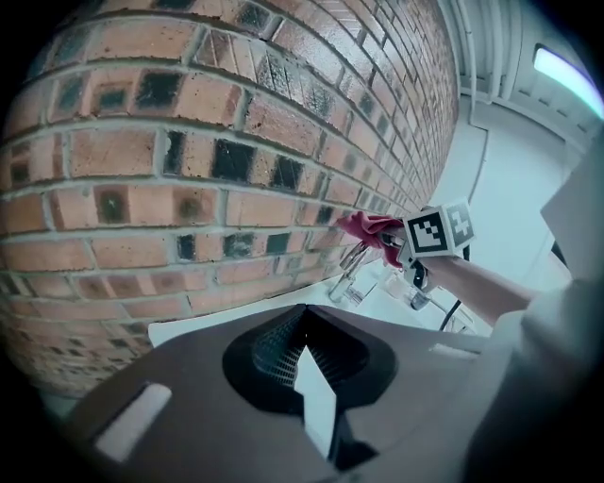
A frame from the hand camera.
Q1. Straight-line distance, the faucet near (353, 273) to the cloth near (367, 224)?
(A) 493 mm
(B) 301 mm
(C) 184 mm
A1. C

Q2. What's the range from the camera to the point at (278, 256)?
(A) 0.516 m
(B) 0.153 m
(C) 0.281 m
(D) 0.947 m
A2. C

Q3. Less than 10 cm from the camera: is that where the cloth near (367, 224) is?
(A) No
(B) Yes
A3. A

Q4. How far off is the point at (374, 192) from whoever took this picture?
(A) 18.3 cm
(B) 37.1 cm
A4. B

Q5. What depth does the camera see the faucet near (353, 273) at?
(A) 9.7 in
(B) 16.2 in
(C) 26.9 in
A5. B

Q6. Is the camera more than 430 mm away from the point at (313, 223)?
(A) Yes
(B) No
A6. B

